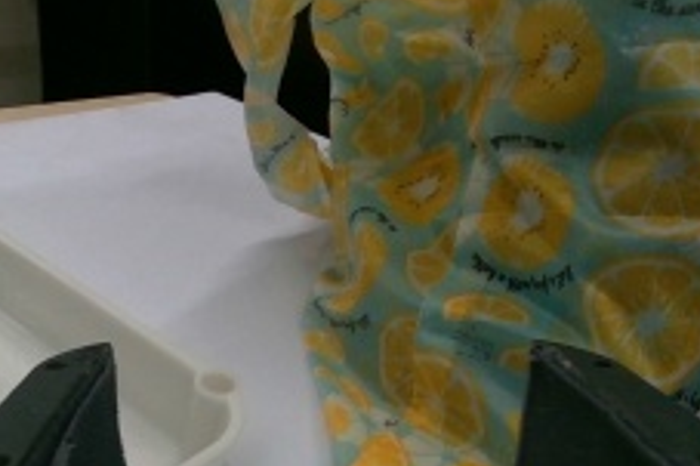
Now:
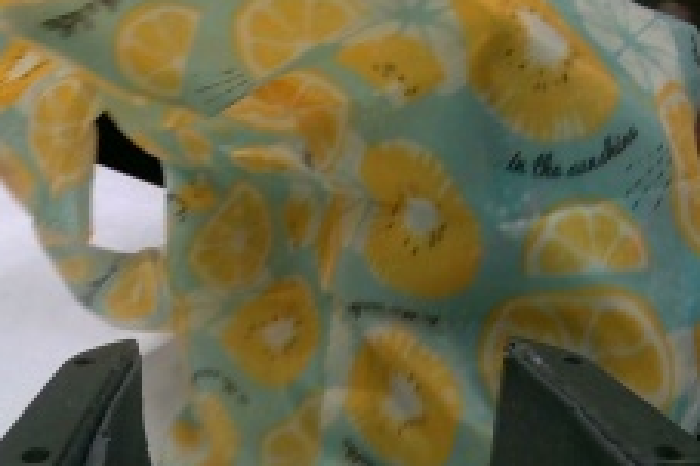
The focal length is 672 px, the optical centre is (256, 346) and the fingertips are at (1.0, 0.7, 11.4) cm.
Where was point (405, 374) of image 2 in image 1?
[530, 190]
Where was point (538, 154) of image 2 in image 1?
out of view
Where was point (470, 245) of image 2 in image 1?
[596, 71]
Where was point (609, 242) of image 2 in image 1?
out of view
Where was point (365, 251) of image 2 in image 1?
[510, 96]
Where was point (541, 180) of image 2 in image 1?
[657, 16]
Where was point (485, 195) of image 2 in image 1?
[613, 26]
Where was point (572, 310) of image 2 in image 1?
[670, 123]
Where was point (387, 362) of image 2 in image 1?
[516, 185]
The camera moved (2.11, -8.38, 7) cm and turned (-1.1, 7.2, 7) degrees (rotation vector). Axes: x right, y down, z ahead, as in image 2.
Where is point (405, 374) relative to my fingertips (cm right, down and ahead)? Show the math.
Same point in image 1: (530, 190)
Lens distortion: small
Corrected for the turn = (530, 190) rotated by (1.1, -7.2, -7) degrees = (416, 157)
Parallax in y = 157 - 374 = -217 px
Pixels from centre = 157 - 346 = -189 px
Depth = (focal length * move down - pixels from centre * move ahead) / parallax = (672 * (-8.38) - (-189) * 7) / (-217) = (-5631.36 - (-1323)) / (-217) = -4308.36 / (-217) = 19.9 cm
Right of the camera = (x - centre x) * depth / focal length = (405 - 256) * 19.9 / 672 = 4.4 cm
Down from the camera = (y - centre y) * depth / focal length = (374 - 346) * 19.9 / 672 = 0.8 cm
From the fingertips = (right, down, depth) - fingertips = (4.4, 0.8, 19.9) - (1.0, 0.7, 11.4) = (3.4, 0.1, 8.5) cm
Would closing now pinch that exact spot? no
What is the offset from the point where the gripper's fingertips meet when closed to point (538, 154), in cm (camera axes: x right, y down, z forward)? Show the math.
Same point in image 1: out of view, so can't triangulate
Depth by eye ~ 15.4 cm
Right of the camera = (x - centre x) * depth / focal length = (538 - 256) * 15.4 / 672 = 6.5 cm
Down from the camera = (y - centre y) * depth / focal length = (154 - 346) * 15.4 / 672 = -4.4 cm
From the fingertips = (right, down, depth) - fingertips = (6.5, -4.4, 15.4) - (1.0, 0.7, 11.4) = (5.5, -5.1, 4.0) cm
Would closing now pinch that exact spot? no
